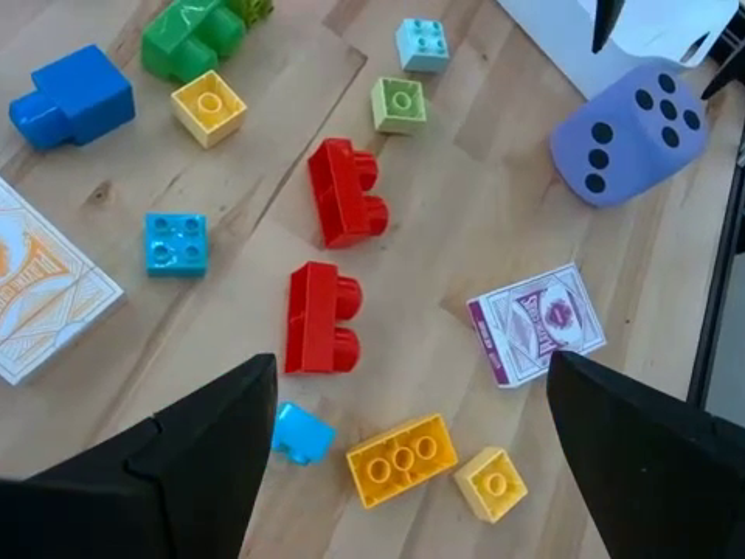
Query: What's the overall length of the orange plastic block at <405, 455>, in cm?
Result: 6.4 cm
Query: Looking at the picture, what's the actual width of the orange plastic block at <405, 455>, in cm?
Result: 3.5 cm
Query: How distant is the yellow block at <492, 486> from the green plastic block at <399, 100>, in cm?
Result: 26.7 cm
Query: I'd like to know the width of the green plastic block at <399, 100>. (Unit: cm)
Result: 3.7 cm
